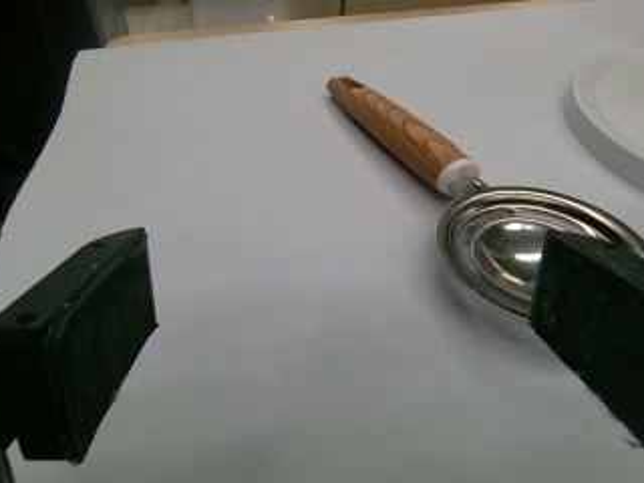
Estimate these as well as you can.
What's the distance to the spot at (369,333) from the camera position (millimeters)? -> 150 millimeters.
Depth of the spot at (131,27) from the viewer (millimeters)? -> 2438 millimeters.
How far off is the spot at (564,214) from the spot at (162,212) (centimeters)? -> 16.9 centimeters.
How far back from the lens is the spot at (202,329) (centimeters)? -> 15.0 centimeters.
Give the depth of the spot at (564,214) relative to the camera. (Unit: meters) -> 0.176 meters.
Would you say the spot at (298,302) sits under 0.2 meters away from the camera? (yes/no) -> Yes.
